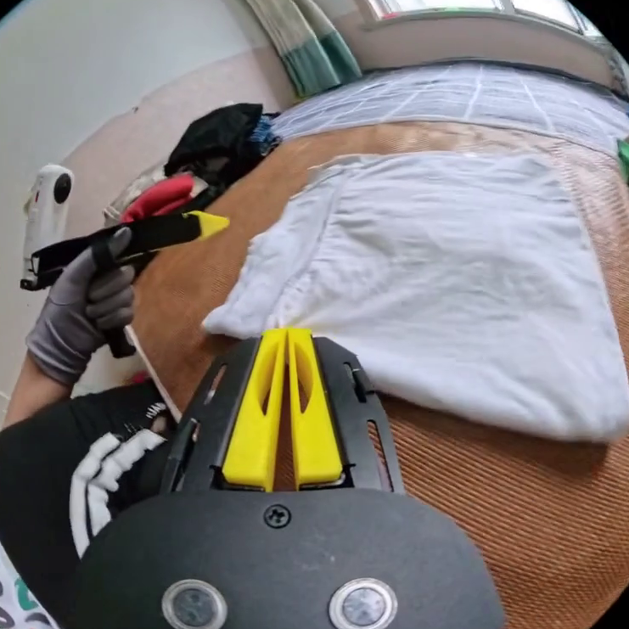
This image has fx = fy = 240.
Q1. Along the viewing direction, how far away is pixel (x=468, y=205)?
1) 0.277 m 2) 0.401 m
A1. 1)

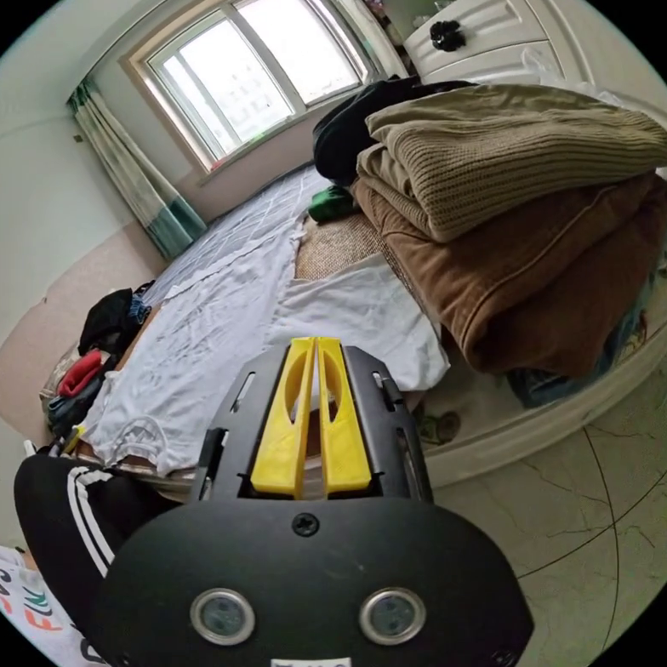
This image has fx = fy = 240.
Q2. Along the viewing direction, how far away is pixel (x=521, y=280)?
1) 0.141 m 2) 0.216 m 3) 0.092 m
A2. 1)

